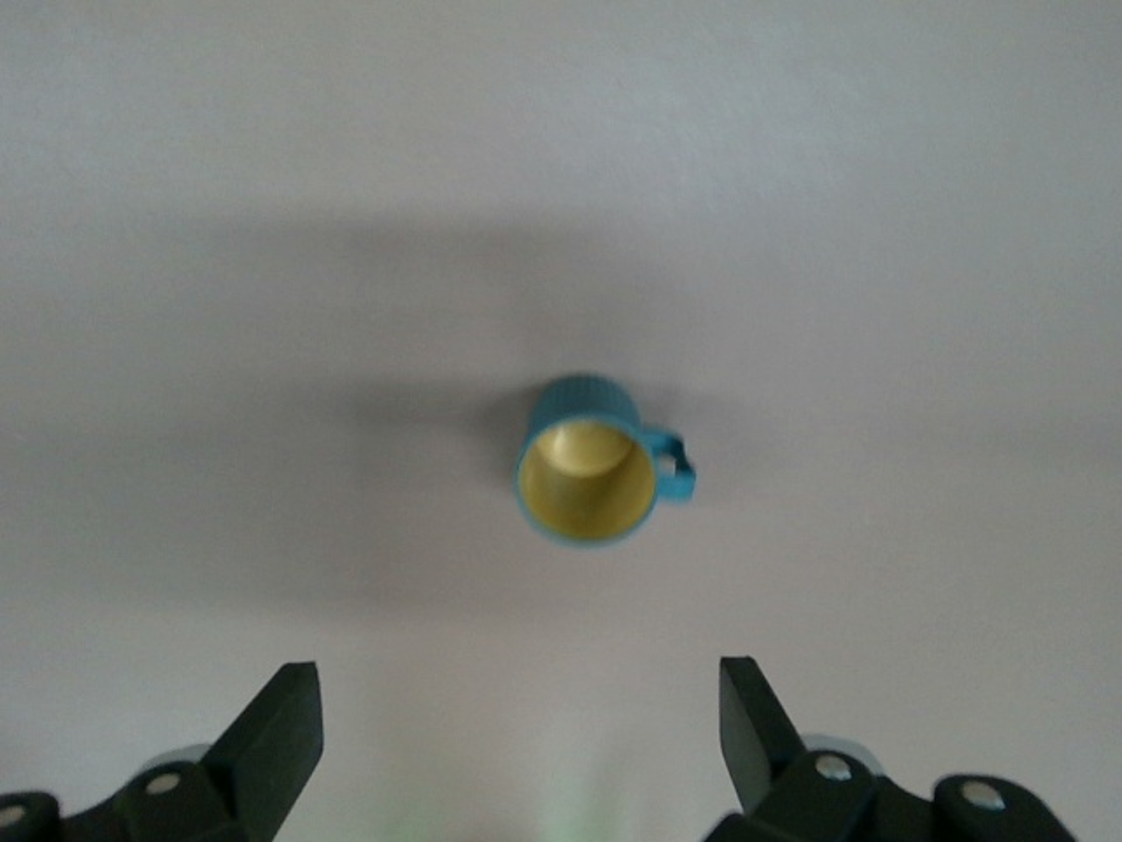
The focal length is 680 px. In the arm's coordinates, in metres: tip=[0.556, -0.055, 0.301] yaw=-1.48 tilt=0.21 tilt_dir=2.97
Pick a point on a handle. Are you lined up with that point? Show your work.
Handle: pixel (675, 486)
Where the gripper would land: (569, 366)
Offset right in the image: about 0.068 m
Offset up in the image: about -0.067 m
Image right, in the arm's axes = (cos(yaw), sin(yaw)) = (cos(-1.48), sin(-1.48)) = (0.091, -0.996)
Image up, in the arm's axes = (-sin(yaw), cos(yaw)) = (0.996, 0.091)
Move = offset right * image right + offset up * image up = 0.068 * (0.091, -0.996) + (-0.067) * (0.996, 0.091) = (-0.061, -0.074) m
Goal = tip + move = (0.556, -0.055) + (-0.061, -0.074) = (0.495, -0.129) m
Distance to move = sqrt((-0.061)^2 + (-0.074)^2) = 0.096 m
Lined up (within 0.02 m)? 0.096 >= 0.02, so no
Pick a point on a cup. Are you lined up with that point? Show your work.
Cup: pixel (593, 472)
Where the gripper would land: (569, 366)
Offset right in the image: about 0.015 m
Offset up in the image: about -0.075 m
Image right, in the arm's axes = (cos(yaw), sin(yaw)) = (cos(-1.48), sin(-1.48)) = (0.091, -0.996)
Image up, in the arm's axes = (-sin(yaw), cos(yaw)) = (0.996, 0.091)
Move = offset right * image right + offset up * image up = 0.015 * (0.091, -0.996) + (-0.075) * (0.996, 0.091) = (-0.073, -0.022) m
Goal = tip + move = (0.556, -0.055) + (-0.073, -0.022) = (0.483, -0.077) m
Distance to move = sqrt((-0.073)^2 + (-0.022)^2) = 0.076 m
Lined up (within 0.02 m)? 0.076 >= 0.02, so no
